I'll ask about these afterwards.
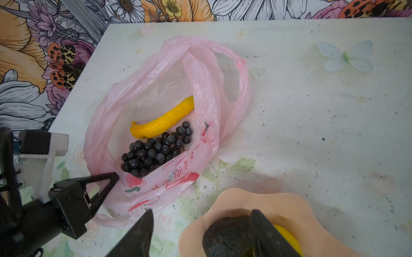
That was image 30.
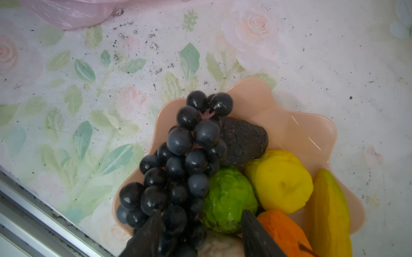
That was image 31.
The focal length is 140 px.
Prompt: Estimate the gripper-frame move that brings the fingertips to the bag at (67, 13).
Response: 0.188 meters left, 0.141 meters up and 0.198 meters forward.

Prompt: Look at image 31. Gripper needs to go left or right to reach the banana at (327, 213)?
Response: Easy: right.

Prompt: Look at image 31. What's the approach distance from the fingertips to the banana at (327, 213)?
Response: Approximately 0.036 meters.

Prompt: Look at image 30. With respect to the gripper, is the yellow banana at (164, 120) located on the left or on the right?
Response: The answer is left.

